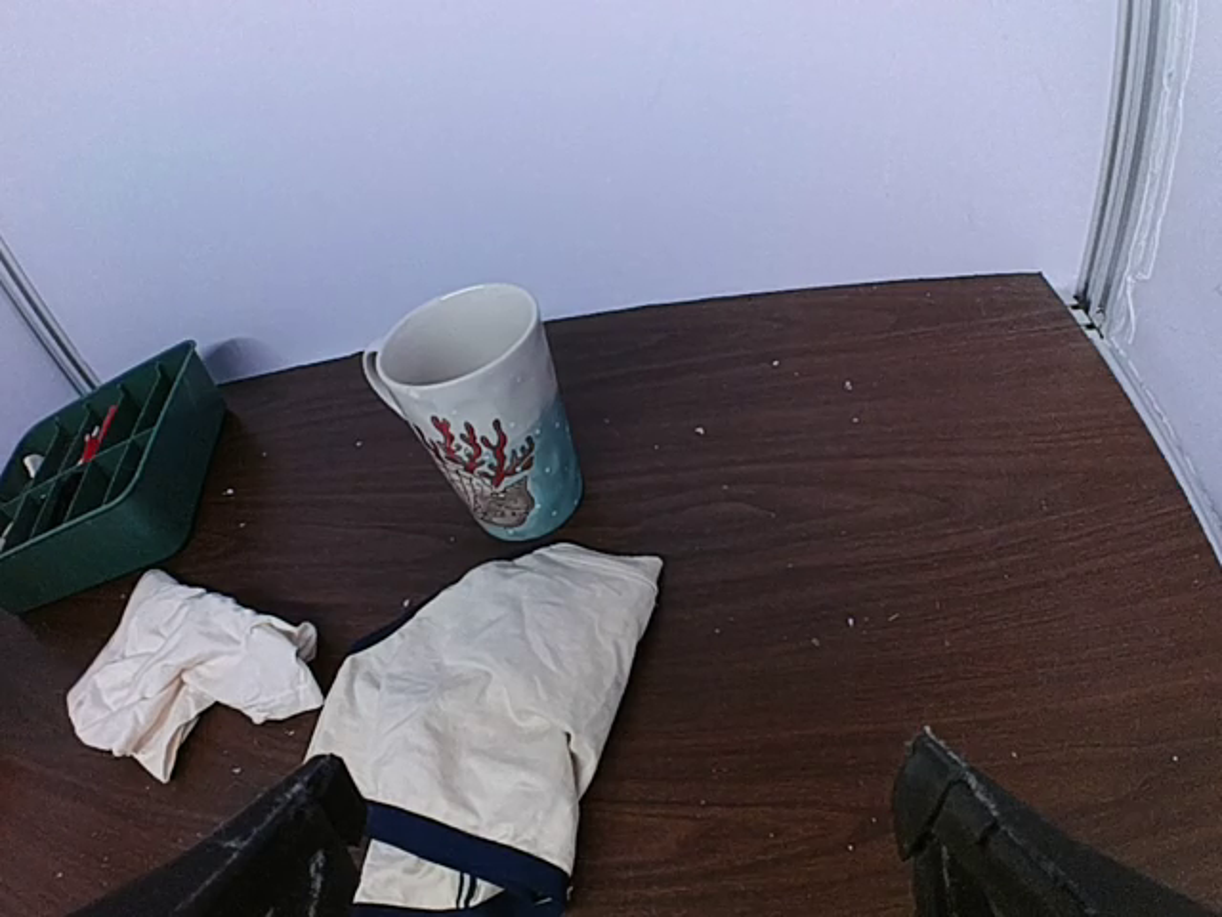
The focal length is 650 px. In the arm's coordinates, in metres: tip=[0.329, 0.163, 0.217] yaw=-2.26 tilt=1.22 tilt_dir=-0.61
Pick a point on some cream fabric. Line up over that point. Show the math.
Cream fabric: at (188, 650)
Where the gripper would land: (729, 908)
Offset right in the image ≈ -0.321 m
Offset up in the image ≈ 0.127 m
Image right, in the arm's axes = (cos(yaw), sin(yaw)) = (cos(-2.26), sin(-2.26)) = (-0.636, -0.772)
Image up, in the arm's axes = (-sin(yaw), cos(yaw)) = (0.772, -0.636)
Move = offset right · image right + offset up · image up = -0.321 · (-0.636, -0.772) + 0.127 · (0.772, -0.636) = (0.302, 0.167) m
New position = tip + move = (0.329, 0.163) + (0.302, 0.167) = (0.631, 0.330) m
Length of the move = √(0.302² + 0.167²) = 0.345 m
Lined up before the move (within 0.02 m)? 0.345 ≥ 0.02, so no
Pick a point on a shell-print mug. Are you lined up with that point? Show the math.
Shell-print mug: at (524, 459)
Where the gripper would land: (729, 908)
Offset right in the image ≈ -0.084 m
Offset up in the image ≈ 0.221 m
Image right, in the arm's axes = (cos(yaw), sin(yaw)) = (cos(-2.26), sin(-2.26)) = (-0.636, -0.772)
Image up, in the arm's axes = (-sin(yaw), cos(yaw)) = (0.772, -0.636)
Move = offset right · image right + offset up · image up = -0.084 · (-0.636, -0.772) + 0.221 · (0.772, -0.636) = (0.224, -0.076) m
New position = tip + move = (0.329, 0.163) + (0.224, -0.076) = (0.553, 0.087) m
Length of the move = √(0.224² + (-0.076)²) = 0.237 m
Lined up (within 0.02 m)? 0.237 ≥ 0.02, so no
